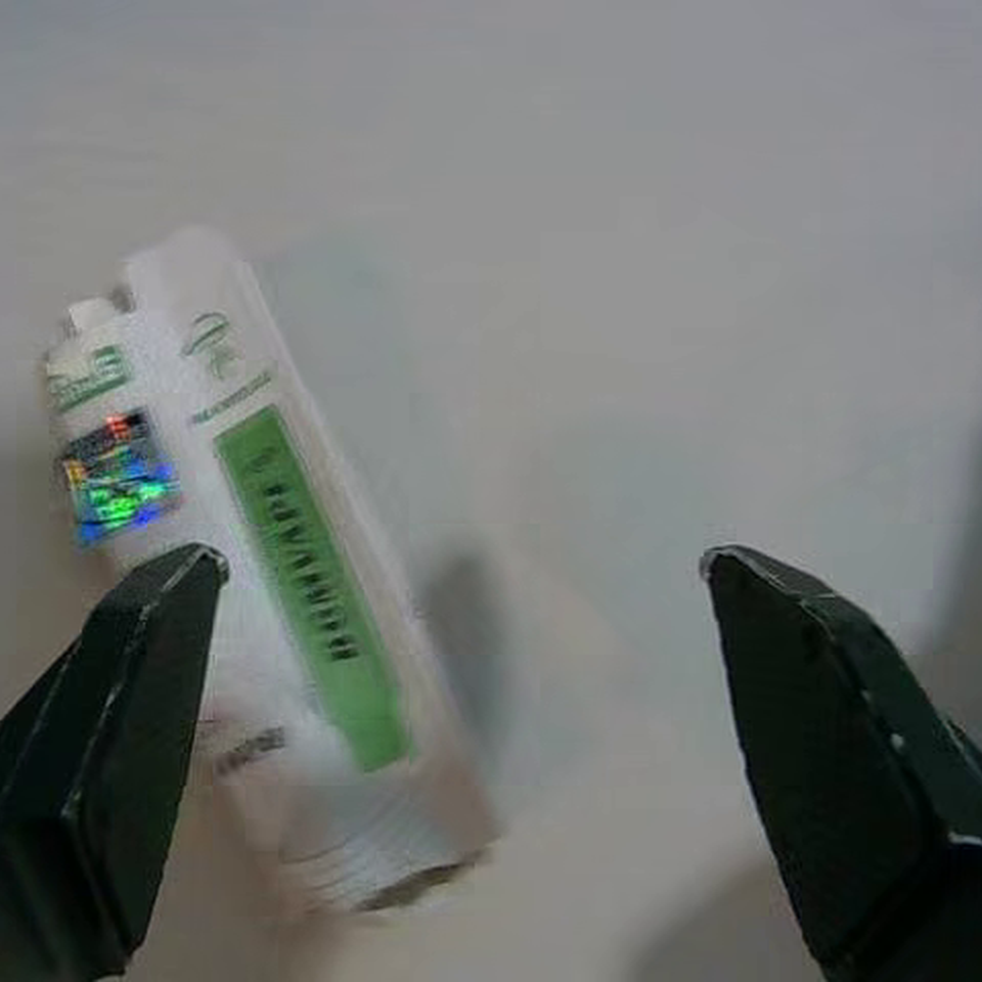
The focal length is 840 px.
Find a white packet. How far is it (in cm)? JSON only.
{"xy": [197, 440], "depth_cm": 16.3}
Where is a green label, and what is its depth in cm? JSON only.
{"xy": [324, 604], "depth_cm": 15.2}
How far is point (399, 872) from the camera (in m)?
0.137
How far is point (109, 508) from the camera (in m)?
0.161
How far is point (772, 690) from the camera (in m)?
0.090
